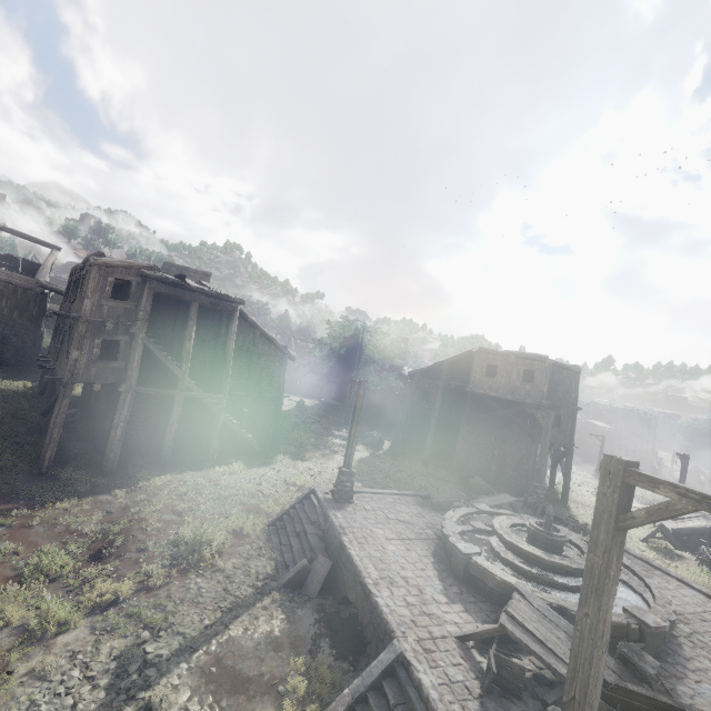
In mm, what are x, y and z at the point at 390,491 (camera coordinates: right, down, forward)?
(1550, 6026, 15742)

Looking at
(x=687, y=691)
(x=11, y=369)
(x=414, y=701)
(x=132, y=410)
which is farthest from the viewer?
(x=11, y=369)

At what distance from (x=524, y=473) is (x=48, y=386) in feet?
96.7

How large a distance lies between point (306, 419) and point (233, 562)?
75.0 ft

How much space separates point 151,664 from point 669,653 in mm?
11728

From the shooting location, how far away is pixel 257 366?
2369 cm

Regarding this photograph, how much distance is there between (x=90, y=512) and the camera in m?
13.3

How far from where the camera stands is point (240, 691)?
23.6ft

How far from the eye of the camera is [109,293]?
16078mm

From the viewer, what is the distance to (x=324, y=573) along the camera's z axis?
1064cm

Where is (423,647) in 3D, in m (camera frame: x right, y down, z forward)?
(1.39, 5.93, 7.23)

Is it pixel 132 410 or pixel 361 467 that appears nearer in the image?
pixel 132 410

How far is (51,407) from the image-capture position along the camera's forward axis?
17141mm

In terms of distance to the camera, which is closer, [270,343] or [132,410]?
[132,410]

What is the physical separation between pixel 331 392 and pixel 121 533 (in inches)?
1834

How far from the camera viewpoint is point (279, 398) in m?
24.9

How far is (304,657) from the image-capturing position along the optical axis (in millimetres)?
8281

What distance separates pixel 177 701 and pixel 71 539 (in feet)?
25.3

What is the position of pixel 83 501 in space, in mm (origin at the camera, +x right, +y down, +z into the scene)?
(-10536, 5666, 13789)

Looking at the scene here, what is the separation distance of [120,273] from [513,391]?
23.7 m

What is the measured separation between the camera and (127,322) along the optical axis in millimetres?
16609

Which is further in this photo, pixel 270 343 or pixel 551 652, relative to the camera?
pixel 270 343

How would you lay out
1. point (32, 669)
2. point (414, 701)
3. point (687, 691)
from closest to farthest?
point (414, 701)
point (32, 669)
point (687, 691)
